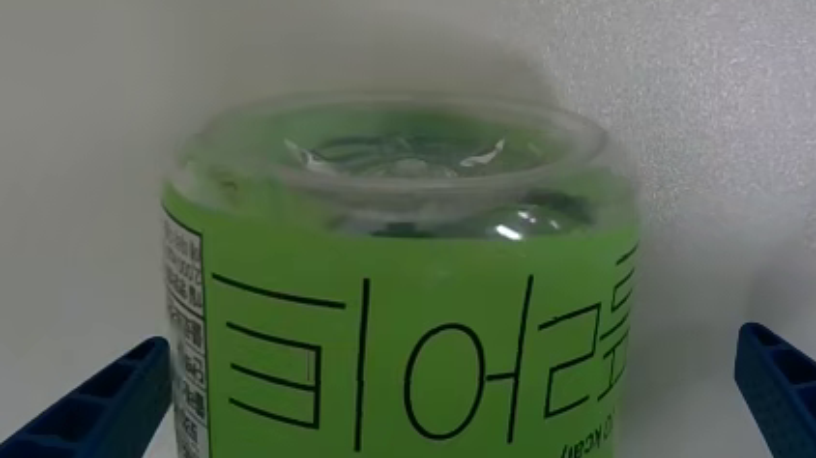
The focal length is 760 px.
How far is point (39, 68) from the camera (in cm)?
13.8
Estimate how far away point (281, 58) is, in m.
0.134
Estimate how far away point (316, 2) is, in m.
0.132
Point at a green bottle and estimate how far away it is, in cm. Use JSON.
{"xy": [397, 393], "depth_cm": 7.9}
